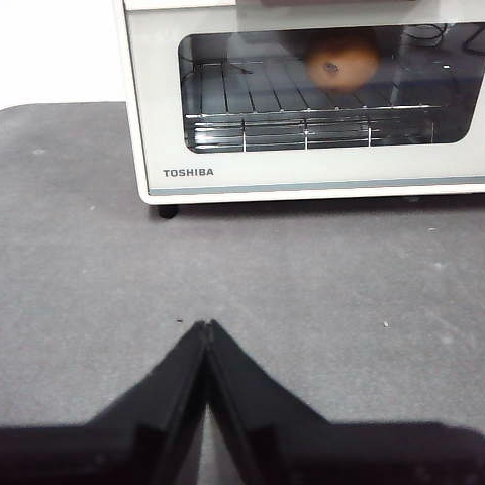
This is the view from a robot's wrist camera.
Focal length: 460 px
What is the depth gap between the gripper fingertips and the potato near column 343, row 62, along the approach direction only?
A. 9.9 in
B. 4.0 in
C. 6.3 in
A
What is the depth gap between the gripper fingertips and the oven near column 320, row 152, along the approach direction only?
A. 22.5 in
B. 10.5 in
B
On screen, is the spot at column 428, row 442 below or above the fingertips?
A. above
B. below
B
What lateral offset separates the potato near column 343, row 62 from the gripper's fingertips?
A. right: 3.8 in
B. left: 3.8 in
A
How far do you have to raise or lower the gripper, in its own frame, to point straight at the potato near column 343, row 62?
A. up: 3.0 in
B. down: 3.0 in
A
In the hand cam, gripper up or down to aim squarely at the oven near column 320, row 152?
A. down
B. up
B
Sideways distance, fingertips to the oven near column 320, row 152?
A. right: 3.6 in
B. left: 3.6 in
A
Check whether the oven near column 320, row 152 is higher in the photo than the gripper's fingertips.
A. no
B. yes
B
